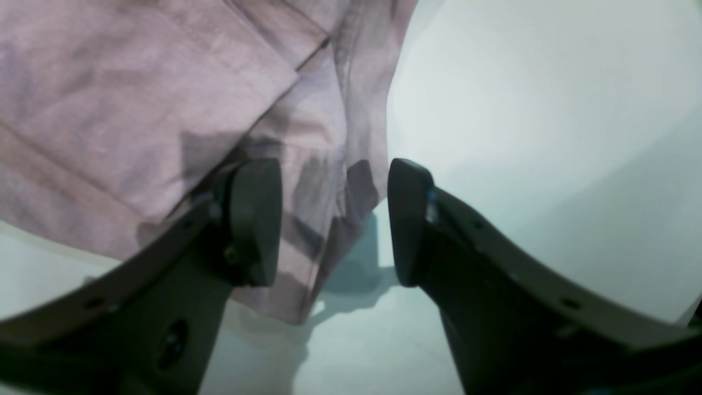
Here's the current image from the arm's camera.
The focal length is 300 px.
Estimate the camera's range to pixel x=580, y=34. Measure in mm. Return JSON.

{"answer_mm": 158}

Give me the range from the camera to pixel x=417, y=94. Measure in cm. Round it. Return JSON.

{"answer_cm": 15}

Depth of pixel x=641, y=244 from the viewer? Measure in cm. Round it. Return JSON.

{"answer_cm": 23}

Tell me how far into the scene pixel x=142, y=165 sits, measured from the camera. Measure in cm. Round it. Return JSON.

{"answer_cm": 12}

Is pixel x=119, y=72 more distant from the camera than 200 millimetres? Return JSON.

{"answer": false}

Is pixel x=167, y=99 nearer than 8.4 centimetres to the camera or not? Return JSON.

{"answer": false}

